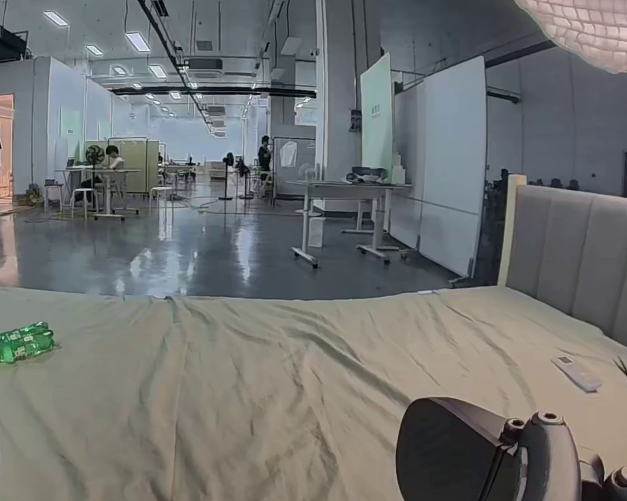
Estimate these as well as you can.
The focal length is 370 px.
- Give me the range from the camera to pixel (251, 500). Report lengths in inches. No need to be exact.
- It's 15 inches away.
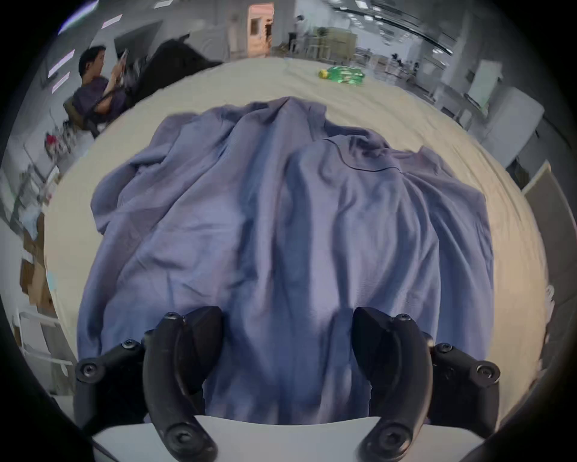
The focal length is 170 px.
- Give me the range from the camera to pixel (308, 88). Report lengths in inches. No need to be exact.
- It's 9 inches away.
